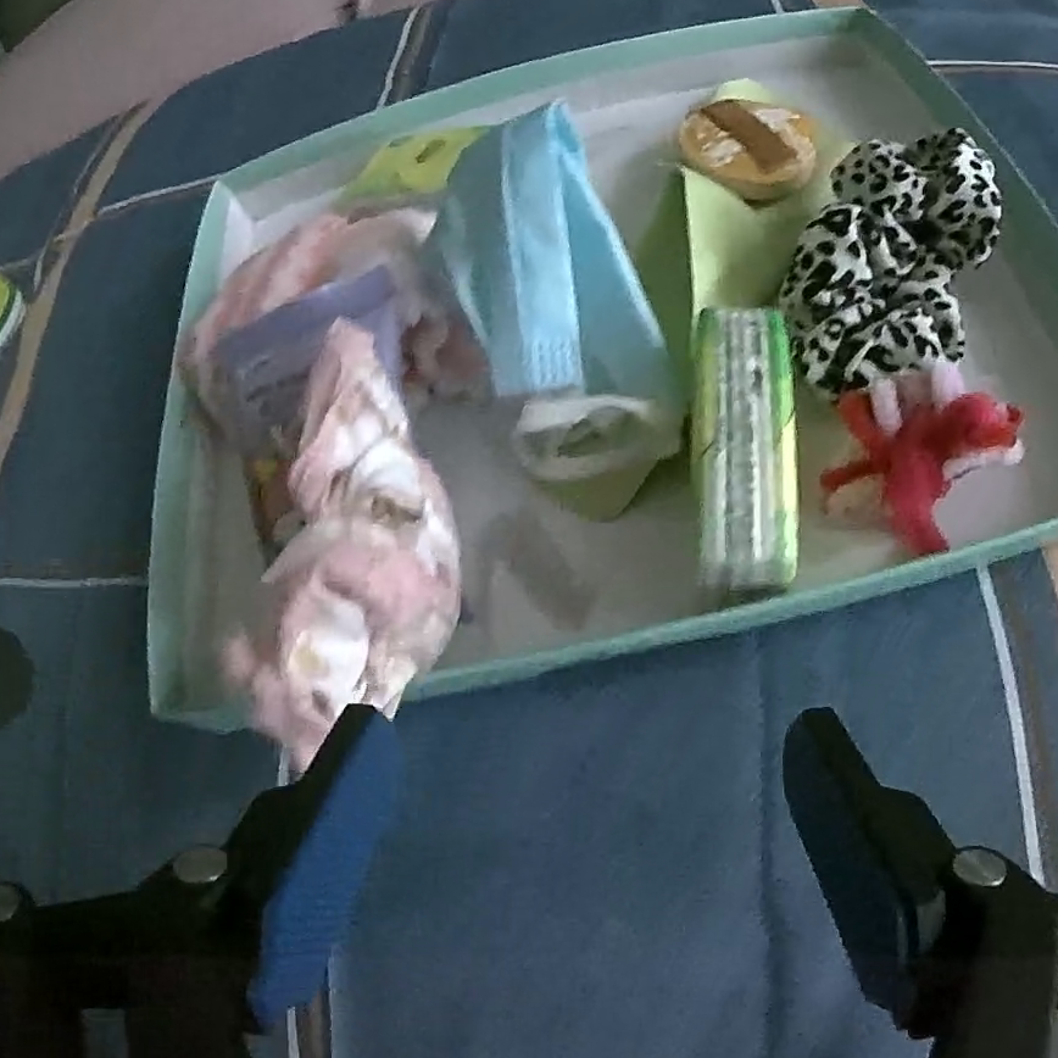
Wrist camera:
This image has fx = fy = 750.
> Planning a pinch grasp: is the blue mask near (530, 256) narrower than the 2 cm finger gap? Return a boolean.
false
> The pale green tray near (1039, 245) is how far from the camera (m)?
Estimated at 0.194 m.
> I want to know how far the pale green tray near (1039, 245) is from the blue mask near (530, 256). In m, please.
Around 0.160 m.
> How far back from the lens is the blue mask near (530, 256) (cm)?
I'd say 17.4 cm.
